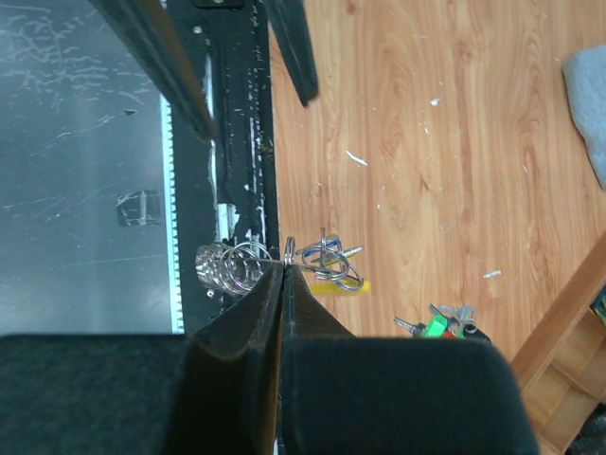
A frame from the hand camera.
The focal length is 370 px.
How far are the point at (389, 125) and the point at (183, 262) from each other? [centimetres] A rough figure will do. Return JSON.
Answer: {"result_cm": 34}
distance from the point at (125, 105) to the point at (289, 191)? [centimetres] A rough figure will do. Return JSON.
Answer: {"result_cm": 25}
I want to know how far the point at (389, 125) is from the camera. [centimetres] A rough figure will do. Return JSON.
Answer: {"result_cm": 51}
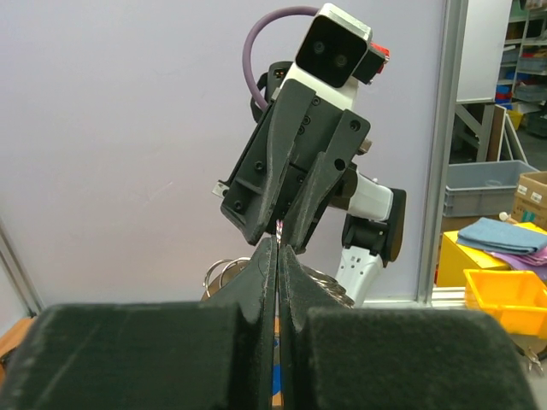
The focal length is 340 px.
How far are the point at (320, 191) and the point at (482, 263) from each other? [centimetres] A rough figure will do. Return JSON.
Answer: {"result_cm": 109}
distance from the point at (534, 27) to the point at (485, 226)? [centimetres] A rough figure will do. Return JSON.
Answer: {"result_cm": 535}
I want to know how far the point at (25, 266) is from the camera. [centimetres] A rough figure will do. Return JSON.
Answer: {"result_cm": 86}
